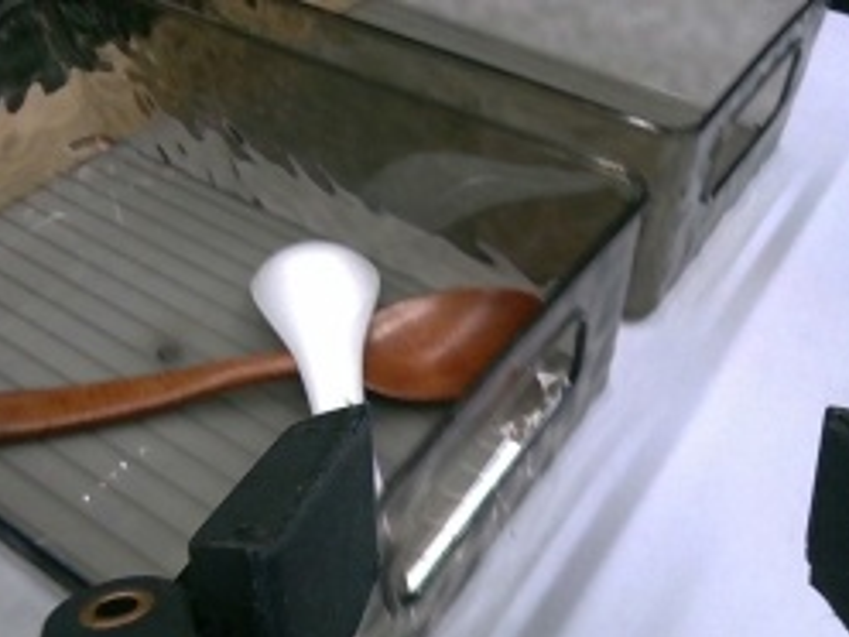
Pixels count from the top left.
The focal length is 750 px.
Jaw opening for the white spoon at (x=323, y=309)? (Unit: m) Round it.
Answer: Around 0.03m, I'd say.
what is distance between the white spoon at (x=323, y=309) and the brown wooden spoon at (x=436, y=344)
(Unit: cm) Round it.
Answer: Estimated: 4cm.
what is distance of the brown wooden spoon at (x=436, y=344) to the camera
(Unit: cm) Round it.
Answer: Somewhere near 23cm.
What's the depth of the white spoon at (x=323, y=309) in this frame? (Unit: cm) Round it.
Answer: Around 23cm.
